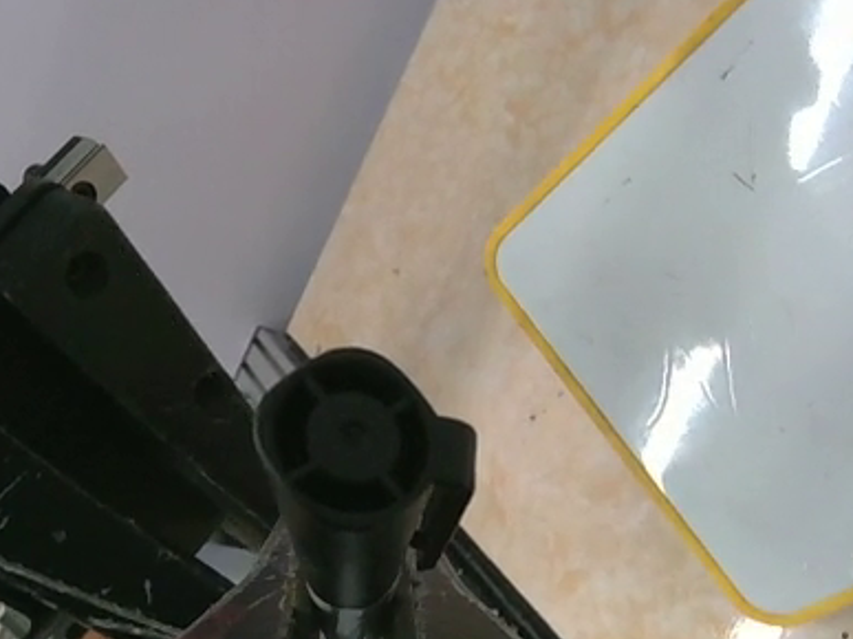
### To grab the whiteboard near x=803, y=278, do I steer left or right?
right

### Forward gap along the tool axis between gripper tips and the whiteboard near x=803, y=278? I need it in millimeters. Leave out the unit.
158

